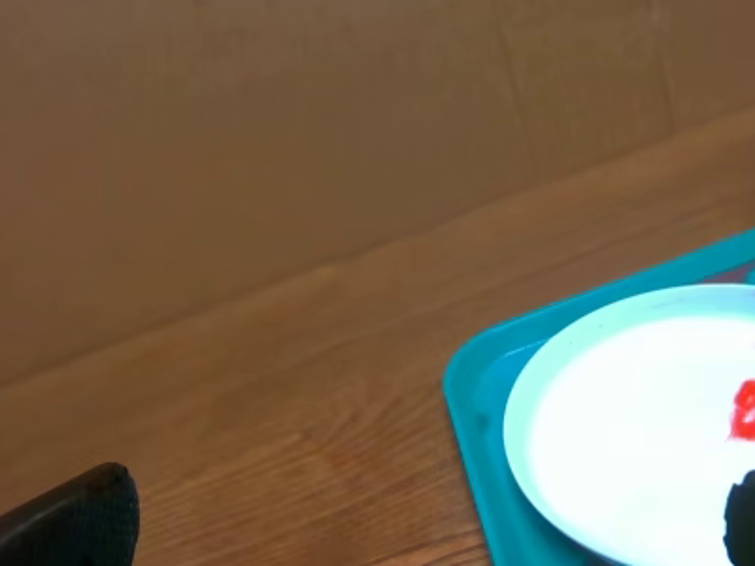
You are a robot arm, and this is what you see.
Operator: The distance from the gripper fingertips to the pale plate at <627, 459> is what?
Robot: Around 226 mm to the pale plate at <627, 459>.
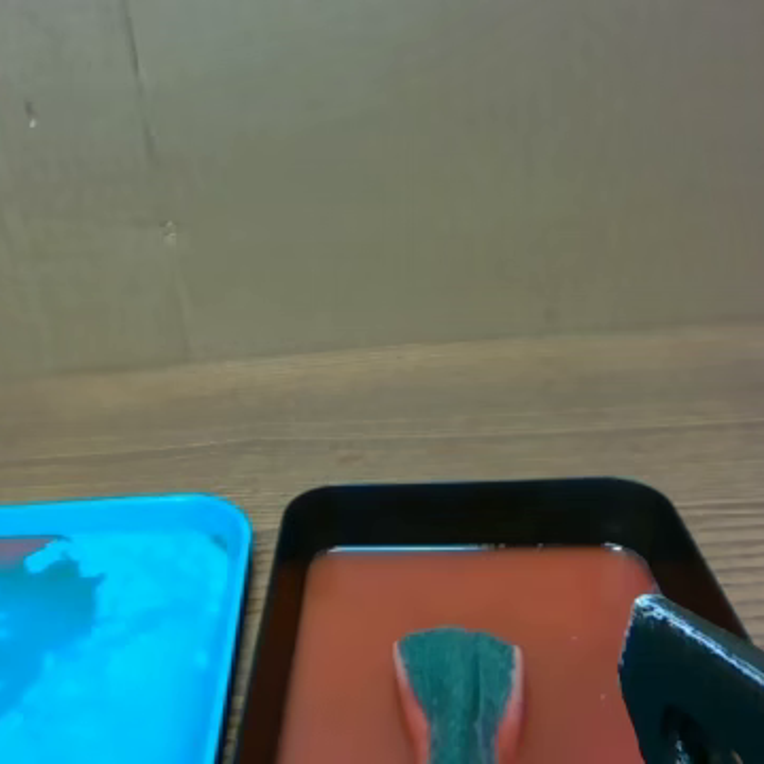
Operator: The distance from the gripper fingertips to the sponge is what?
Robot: Around 203 mm to the sponge.
